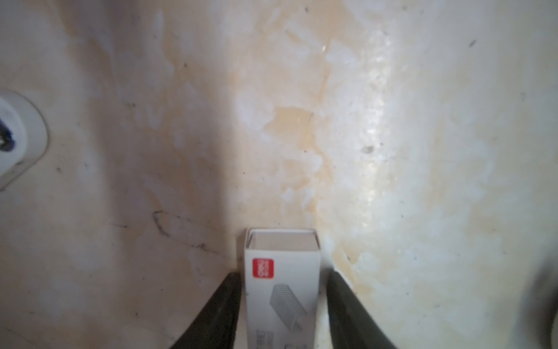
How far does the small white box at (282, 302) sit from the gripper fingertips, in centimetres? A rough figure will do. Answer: 1 centimeter away.
